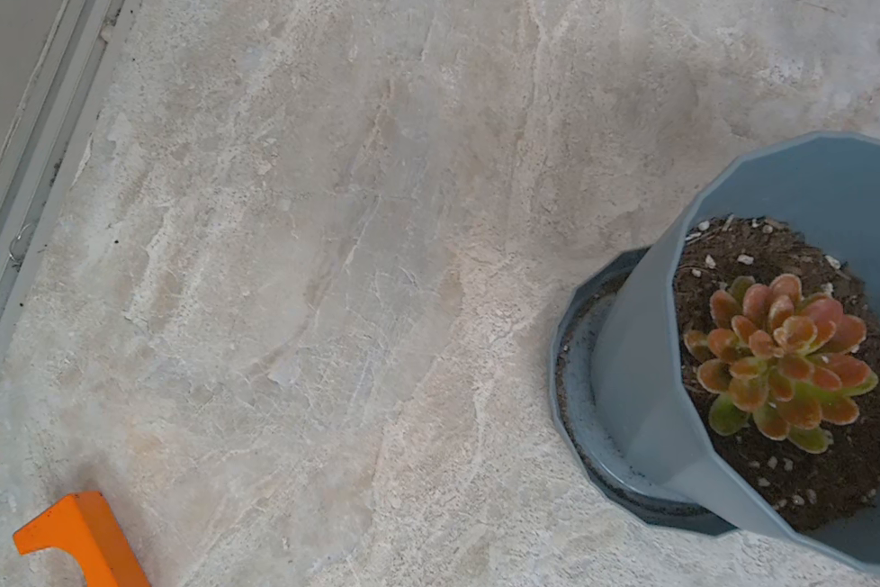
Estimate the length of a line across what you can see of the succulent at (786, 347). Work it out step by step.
Actual span: about 6.0 cm
Edges: (738, 430), (819, 293)
Span in pixels = sqrt((819 - 738)^2 + (430 - 293)^2) = 159 px
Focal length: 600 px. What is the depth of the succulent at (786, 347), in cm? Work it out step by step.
Depth = focal length * actual span / span in pixels = 600 * 6.0 / 159 = 22.6 cm
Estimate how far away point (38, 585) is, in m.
0.284
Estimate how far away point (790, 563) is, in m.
0.299
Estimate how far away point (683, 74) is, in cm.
36.7
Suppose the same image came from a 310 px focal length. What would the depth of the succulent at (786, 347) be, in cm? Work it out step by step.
Depth = focal length * actual span / span in pixels = 310 * 6.0 / 159 = 11.7 cm
